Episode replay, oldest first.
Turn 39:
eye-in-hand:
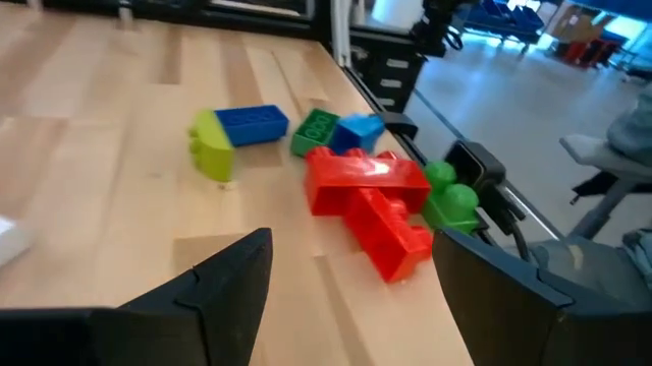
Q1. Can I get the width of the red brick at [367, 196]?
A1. 4.3 cm

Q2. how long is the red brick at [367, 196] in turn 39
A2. 6.8 cm

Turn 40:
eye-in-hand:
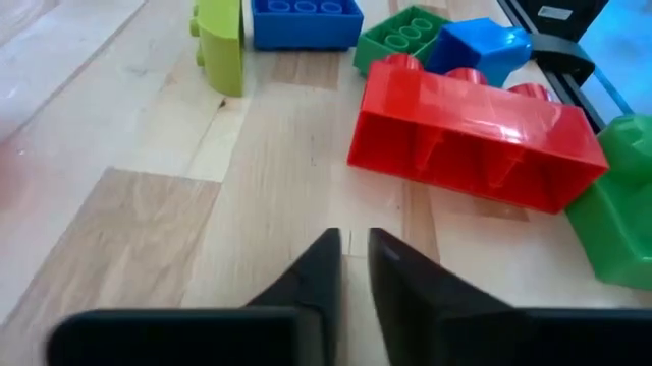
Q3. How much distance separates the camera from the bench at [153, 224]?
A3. 11.8 cm

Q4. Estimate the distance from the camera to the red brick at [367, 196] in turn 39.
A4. 24.0 cm

